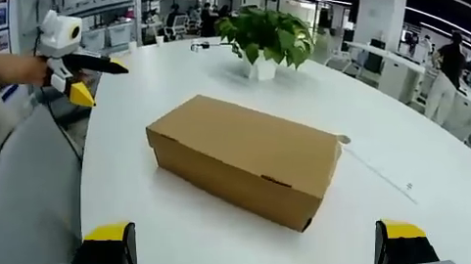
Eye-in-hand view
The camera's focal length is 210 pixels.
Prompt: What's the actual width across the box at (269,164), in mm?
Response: 162

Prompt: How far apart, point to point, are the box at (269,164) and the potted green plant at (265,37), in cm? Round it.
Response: 54

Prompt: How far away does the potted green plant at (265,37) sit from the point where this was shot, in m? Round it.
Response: 0.66

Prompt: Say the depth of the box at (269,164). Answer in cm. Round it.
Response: 26

